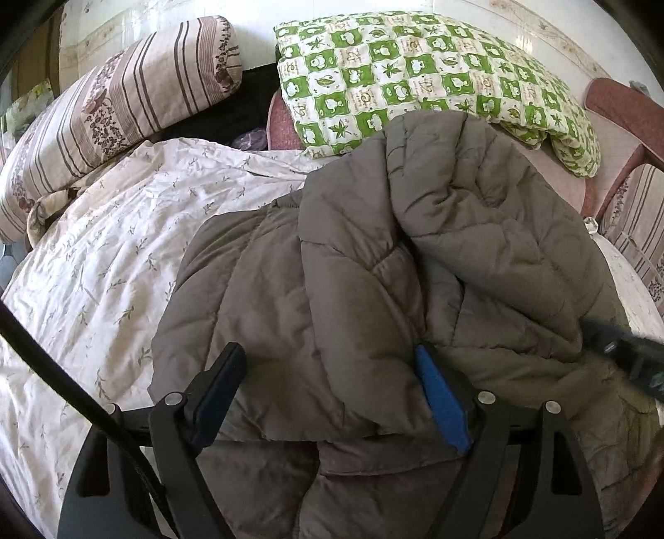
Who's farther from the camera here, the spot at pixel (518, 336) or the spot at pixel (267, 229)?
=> The spot at pixel (267, 229).
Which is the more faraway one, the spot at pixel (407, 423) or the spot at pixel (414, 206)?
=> The spot at pixel (414, 206).
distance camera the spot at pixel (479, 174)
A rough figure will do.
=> 5 inches.
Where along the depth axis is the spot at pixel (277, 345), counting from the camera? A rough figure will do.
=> 5 inches.
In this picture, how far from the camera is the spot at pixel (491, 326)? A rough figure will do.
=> 4 inches.
